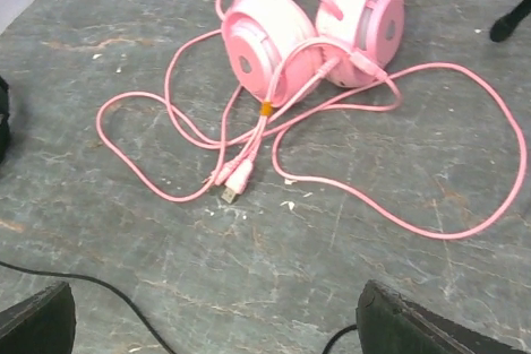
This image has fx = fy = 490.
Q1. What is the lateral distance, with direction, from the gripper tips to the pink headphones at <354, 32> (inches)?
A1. About 4.3 inches right.

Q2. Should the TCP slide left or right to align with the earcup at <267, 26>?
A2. Pretty sure it's right.

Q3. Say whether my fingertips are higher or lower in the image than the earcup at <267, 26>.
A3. In the image, the fingertips appear lower than the earcup at <267, 26>.

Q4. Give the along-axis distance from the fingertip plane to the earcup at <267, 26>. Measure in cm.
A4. Looks like 30.6 centimeters.

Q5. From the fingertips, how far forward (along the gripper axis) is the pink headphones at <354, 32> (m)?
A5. 0.289 meters or so.

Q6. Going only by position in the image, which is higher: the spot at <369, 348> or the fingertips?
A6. The fingertips are higher in the image.

